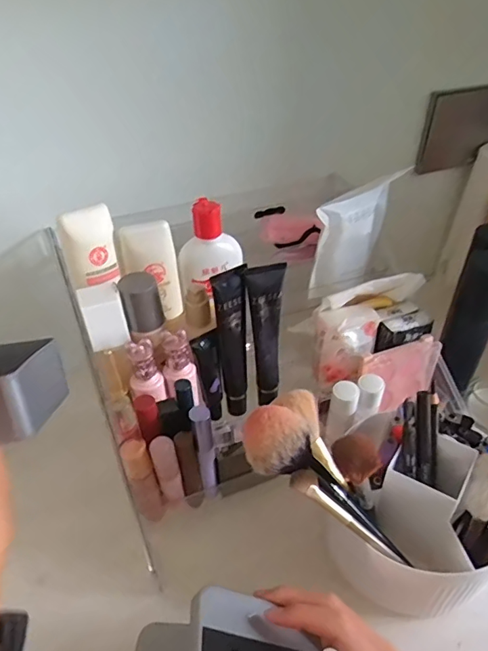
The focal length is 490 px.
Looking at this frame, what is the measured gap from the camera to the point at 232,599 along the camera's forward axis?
0.286 m

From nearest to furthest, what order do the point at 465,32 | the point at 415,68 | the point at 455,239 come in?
the point at 455,239, the point at 465,32, the point at 415,68

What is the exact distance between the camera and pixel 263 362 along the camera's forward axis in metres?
0.428

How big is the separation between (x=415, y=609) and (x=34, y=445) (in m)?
0.392

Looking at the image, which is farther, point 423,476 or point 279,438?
point 423,476

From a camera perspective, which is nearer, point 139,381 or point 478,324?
point 139,381

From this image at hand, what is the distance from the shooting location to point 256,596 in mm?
301

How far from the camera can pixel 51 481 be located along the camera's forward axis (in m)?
0.493

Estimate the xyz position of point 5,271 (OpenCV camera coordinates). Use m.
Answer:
(-0.240, -0.052, 0.511)

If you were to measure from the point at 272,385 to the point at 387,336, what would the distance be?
0.114 m

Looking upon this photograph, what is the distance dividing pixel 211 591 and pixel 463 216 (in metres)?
0.579

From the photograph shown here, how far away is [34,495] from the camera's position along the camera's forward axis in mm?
480

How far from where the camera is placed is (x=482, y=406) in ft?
1.706

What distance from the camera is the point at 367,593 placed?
0.371m

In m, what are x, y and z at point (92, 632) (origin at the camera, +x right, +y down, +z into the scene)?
(-0.115, 0.233, 0.353)

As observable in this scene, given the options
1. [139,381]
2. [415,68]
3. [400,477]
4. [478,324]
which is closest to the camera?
[400,477]

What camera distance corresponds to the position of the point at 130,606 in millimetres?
371

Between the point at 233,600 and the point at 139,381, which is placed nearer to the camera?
the point at 233,600

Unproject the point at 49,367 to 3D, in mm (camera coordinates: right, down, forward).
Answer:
(-144, 32, 366)

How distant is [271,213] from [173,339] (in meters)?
0.191

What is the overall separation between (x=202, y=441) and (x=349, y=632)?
161 mm

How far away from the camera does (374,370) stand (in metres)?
0.431

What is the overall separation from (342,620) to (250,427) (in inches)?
4.98
